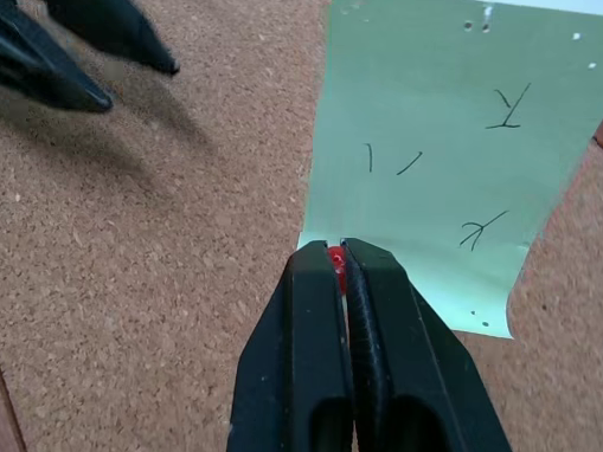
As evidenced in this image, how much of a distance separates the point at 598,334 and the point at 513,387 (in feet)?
0.140

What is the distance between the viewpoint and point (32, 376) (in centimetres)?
13.4

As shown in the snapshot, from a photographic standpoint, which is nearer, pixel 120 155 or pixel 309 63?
pixel 120 155

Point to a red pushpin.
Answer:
[333, 259]

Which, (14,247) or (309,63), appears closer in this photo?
(14,247)

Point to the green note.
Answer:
[455, 153]

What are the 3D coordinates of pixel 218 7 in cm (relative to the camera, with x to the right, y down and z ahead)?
(-4.3, -11.4, 23.7)

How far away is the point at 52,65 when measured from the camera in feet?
0.469

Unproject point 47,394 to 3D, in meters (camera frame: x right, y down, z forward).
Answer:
(-0.073, 0.049, 0.132)

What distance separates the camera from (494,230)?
0.519ft

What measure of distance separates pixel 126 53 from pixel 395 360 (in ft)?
0.414

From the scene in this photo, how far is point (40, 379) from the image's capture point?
134mm

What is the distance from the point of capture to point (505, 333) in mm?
163

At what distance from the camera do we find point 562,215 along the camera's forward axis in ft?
0.646

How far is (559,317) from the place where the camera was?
171 millimetres

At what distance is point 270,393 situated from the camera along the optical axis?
0.203 ft

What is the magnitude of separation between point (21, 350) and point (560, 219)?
205 millimetres

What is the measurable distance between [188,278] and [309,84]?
0.111m

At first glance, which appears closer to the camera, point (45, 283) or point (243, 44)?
point (45, 283)
